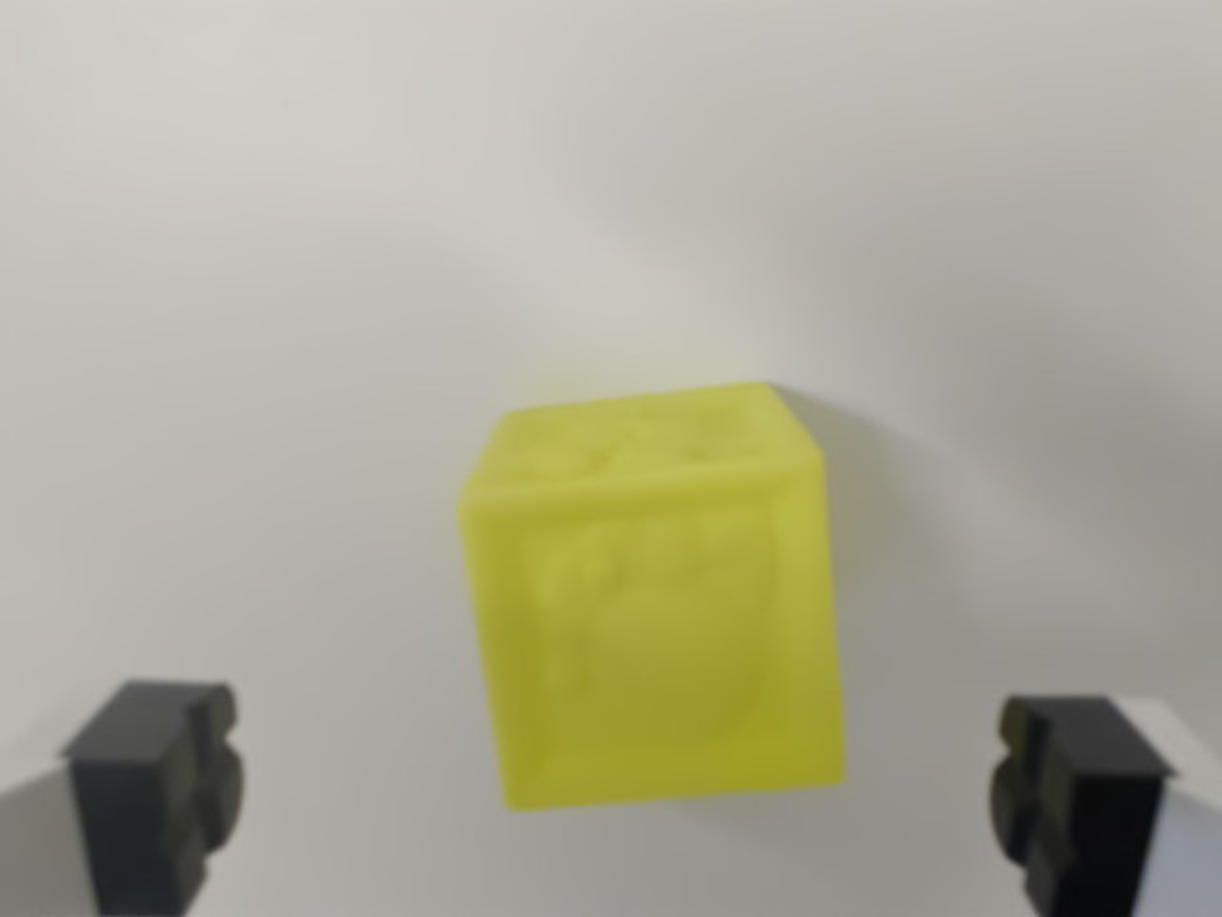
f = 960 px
width of the small yellow cube @ 646,533 in scene	5 centimeters
distance from camera to the small yellow cube @ 646,533	15 centimeters
